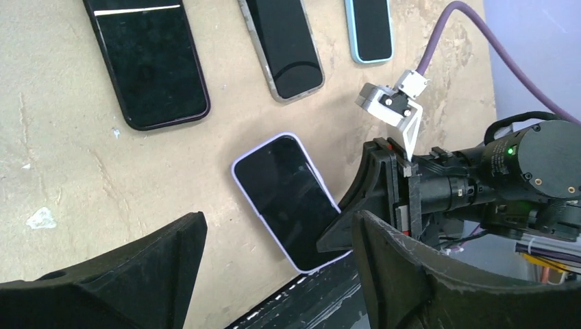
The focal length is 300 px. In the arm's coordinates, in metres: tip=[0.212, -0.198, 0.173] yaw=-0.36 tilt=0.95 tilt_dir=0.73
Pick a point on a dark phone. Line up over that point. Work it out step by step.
Dark phone: at (279, 18)
Spot straight below the gripper: (193, 189)
Error right in the image ≈ 0.087 m
Error up in the image ≈ 0.183 m
Image right, in the arm's axes = (cos(yaw), sin(yaw)) = (cos(-0.36), sin(-0.36)) = (0.936, -0.352)
Image up, in the arm's axes = (-sin(yaw), cos(yaw)) = (0.352, 0.936)
Move = error right × image right + error up × image up = 0.087 × (0.936, -0.352) + 0.183 × (0.352, 0.936) = (0.146, 0.141) m
Target = tip + move = (0.212, -0.198) + (0.146, 0.141) = (0.358, -0.057) m
Length of the move = √(0.146² + 0.141²) = 0.203 m
Lined up already (within 0.02 m)? 0.203 ≥ 0.02, so no
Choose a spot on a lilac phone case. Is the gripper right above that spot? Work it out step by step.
Lilac phone case: at (283, 133)
Spot straight below the gripper: (193, 189)
Error right in the image ≈ 0.088 m
Error up in the image ≈ 0.058 m
Image right, in the arm's axes = (cos(yaw), sin(yaw)) = (cos(-0.36), sin(-0.36)) = (0.936, -0.352)
Image up, in the arm's axes = (-sin(yaw), cos(yaw)) = (0.352, 0.936)
Move = error right × image right + error up × image up = 0.088 × (0.936, -0.352) + 0.058 × (0.352, 0.936) = (0.103, 0.023) m
Target = tip + move = (0.212, -0.198) + (0.103, 0.023) = (0.315, -0.175) m
Length of the move = √(0.103² + 0.023²) = 0.106 m
Lined up (within 0.02 m)? 0.106 ≥ 0.02, so no
